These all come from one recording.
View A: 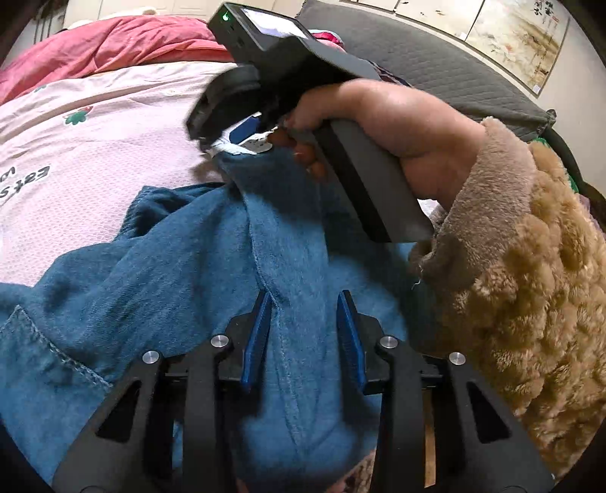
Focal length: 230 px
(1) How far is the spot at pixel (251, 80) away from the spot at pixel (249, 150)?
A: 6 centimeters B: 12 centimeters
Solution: B
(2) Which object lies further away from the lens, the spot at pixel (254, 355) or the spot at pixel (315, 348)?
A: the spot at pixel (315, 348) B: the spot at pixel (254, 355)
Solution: A
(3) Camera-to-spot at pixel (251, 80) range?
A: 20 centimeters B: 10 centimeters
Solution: B
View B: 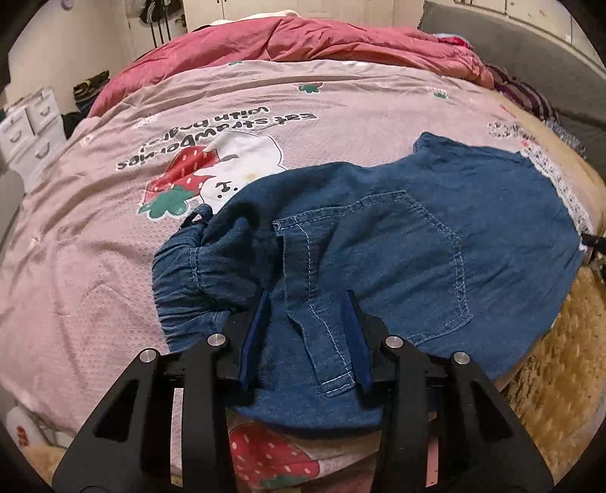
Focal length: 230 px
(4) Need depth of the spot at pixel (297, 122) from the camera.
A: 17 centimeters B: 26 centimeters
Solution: B
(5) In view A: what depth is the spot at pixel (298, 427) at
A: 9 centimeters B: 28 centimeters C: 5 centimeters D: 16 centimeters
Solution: A
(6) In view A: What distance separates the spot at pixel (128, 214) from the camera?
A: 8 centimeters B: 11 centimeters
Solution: B
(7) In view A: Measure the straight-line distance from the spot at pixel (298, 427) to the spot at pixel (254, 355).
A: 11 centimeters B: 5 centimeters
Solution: B
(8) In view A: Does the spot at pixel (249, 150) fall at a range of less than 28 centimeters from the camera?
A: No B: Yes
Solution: B
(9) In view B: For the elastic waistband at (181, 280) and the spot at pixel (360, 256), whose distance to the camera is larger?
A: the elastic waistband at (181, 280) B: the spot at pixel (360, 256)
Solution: B
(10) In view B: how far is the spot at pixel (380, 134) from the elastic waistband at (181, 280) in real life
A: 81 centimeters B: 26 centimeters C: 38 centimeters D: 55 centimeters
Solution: B
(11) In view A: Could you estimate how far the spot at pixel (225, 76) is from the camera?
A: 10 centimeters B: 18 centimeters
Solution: A
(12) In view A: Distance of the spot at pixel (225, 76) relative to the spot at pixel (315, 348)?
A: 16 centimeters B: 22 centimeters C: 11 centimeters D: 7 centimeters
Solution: A
